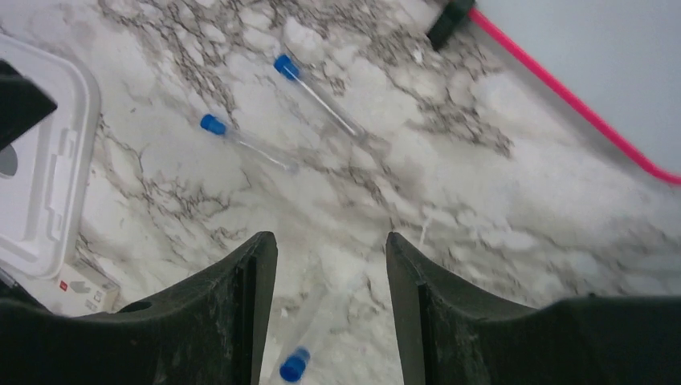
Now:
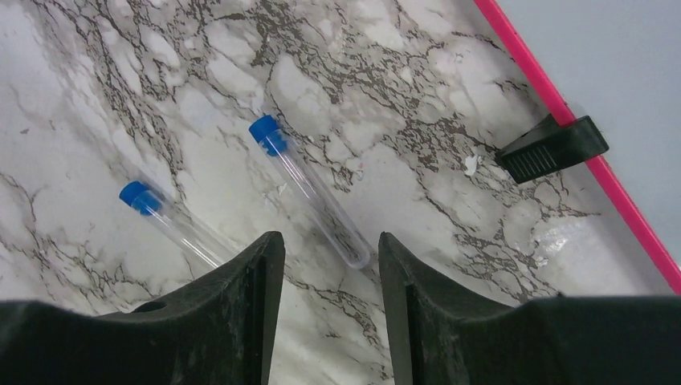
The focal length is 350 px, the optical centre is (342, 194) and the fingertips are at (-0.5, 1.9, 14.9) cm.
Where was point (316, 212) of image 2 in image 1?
[325, 114]
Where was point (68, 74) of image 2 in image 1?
[158, 65]
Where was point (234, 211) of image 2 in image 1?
[271, 128]
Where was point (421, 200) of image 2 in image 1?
[391, 88]
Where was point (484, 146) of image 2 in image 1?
[423, 41]
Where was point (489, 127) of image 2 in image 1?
[423, 29]
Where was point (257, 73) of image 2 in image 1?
[273, 32]
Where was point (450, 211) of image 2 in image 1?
[412, 90]
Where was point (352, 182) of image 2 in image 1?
[344, 87]
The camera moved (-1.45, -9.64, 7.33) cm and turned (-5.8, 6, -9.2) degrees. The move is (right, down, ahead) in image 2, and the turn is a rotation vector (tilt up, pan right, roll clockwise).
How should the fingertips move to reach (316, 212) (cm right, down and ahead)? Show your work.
Match in image 1: (325, 114)
Lens distortion: small
Corrected for the turn = (325, 114) rotated by (5.8, -6, 9.2) degrees = (304, 70)
Shift in y = 70 - 212 = -142 px
Pixels from centre = 70 - 194 = -124 px
Depth = (focal length * move down - pixels from centre * move ahead) / shift = (350 * (-9.64) - (-124) * 7.33) / (-142) = (-3374 - (-908.92)) / (-142) = -2465.08 / (-142) = 17.4 cm
Right of the camera = (x - centre x) * depth / focal length = (316 - 342) * 17.4 / 350 = -1.3 cm
Down from the camera = (y - centre y) * depth / focal length = (212 - 194) * 17.4 / 350 = 0.9 cm
From the fingertips = (right, down, depth) - fingertips = (-1.3, 0.9, 17.4) - (-0.5, 1.9, 14.9) = (-0.8, -1.0, 2.5) cm
Would the fingertips close on that exact spot? no
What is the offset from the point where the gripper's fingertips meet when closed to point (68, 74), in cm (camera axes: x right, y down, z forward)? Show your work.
Match in image 1: (158, 65)
Lens distortion: small
Corrected for the turn = (158, 65) rotated by (5.8, -6, 9.2) degrees = (127, -21)
Shift in y = -21 - 74 = -95 px
Pixels from centre = -21 - 194 = -215 px
Depth = (focal length * move down - pixels from centre * move ahead) / shift = (350 * (-9.64) - (-215) * 7.33) / (-95) = (-3374 - (-1575.95)) / (-95) = -1798.05 / (-95) = 18.9 cm
Right of the camera ≈ -15.0 cm
Down from the camera ≈ -6.6 cm
From the fingertips = (right, down, depth) - fingertips = (-15.0, -6.6, 18.9) - (-0.5, 1.9, 14.9) = (-14.5, -8.5, 4.0) cm
Would the fingertips close on that exact spot? no
